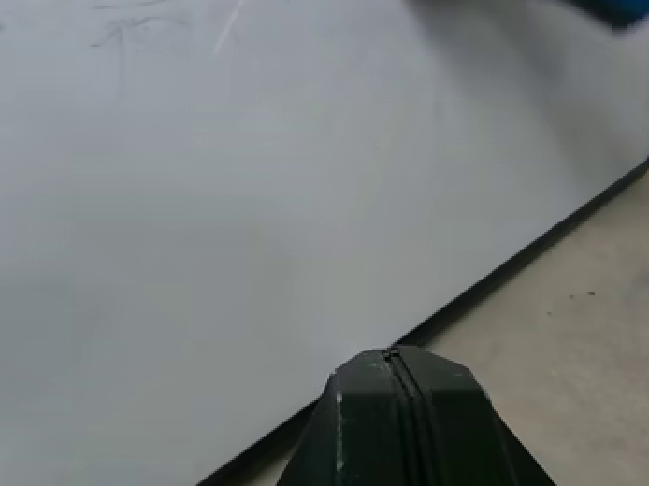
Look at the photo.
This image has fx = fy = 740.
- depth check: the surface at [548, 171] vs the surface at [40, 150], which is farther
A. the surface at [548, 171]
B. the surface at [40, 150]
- A
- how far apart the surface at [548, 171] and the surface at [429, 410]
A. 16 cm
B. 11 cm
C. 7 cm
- A
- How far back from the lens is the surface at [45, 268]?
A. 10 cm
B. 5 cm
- A
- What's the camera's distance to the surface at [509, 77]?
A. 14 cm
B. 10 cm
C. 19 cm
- C
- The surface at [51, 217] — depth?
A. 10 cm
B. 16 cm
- A
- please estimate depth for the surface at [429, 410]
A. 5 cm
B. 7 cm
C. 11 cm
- B
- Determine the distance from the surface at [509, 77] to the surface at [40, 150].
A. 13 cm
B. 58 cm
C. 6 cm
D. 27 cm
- A
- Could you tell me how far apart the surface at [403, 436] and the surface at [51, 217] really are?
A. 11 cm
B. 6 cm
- B
